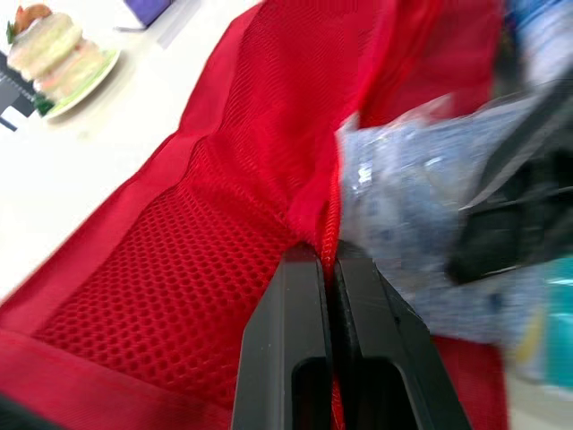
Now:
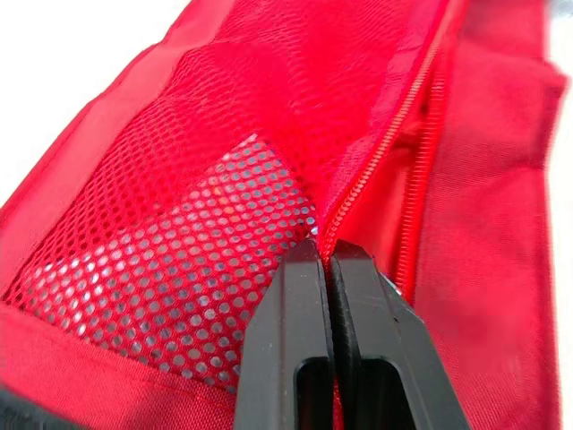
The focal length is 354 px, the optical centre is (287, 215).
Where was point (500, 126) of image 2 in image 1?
hidden
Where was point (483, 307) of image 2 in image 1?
out of view
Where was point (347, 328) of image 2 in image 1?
on the gripper
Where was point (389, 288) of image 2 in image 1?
on the gripper
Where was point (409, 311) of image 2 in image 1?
on the gripper
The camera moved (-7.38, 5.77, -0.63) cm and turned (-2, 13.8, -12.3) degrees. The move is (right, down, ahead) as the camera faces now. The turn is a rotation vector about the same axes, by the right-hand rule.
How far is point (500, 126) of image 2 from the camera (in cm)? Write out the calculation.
Match in image 1: hidden, so can't triangulate
Depth ≈ 12.4 cm
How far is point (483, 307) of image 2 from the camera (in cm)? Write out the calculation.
Match in image 1: out of view, so can't triangulate
Depth ≈ 9.7 cm
